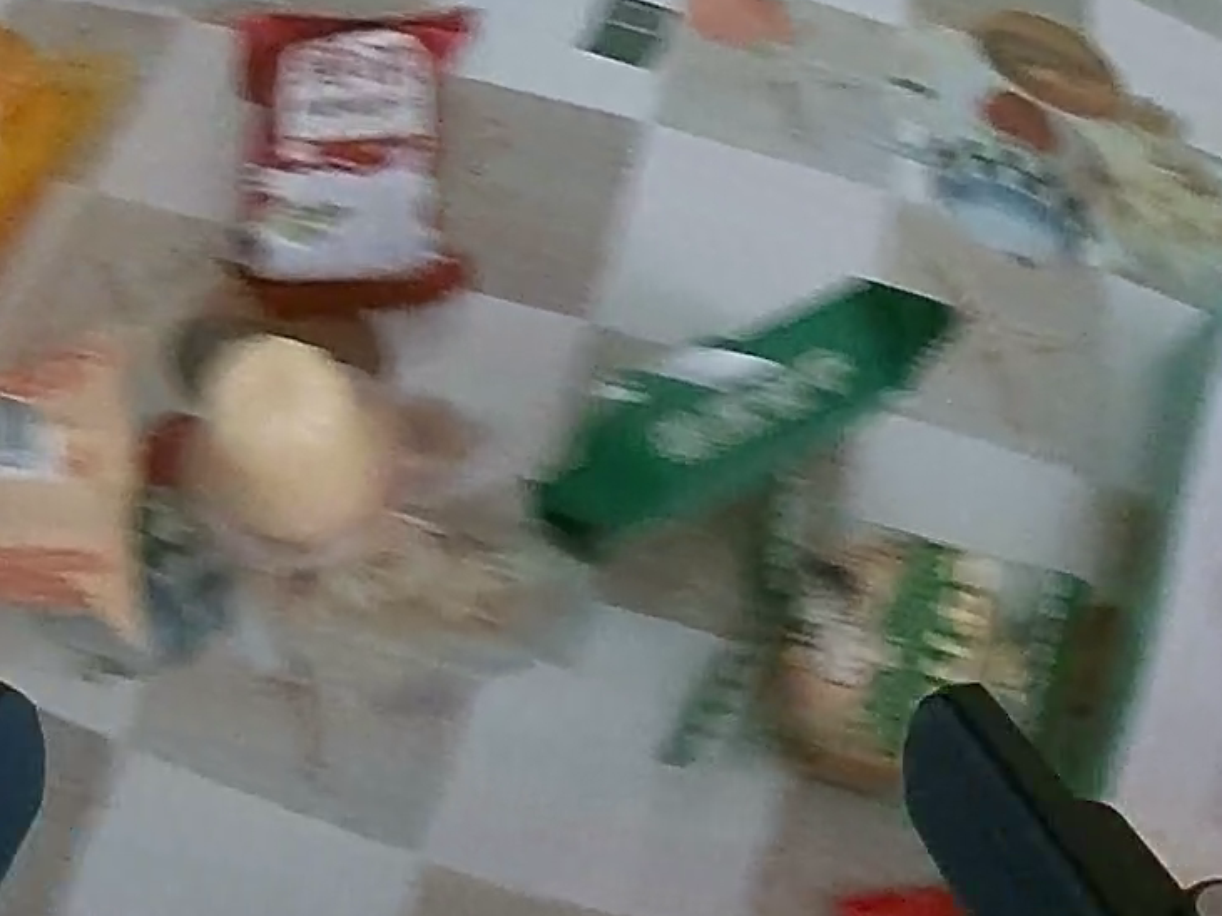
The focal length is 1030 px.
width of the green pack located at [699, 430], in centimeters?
about 2.7 cm
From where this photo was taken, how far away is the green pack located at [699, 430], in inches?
about 7.1 in
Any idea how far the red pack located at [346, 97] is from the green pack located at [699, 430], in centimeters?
about 11.3 cm
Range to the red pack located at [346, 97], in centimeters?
about 22.9 cm
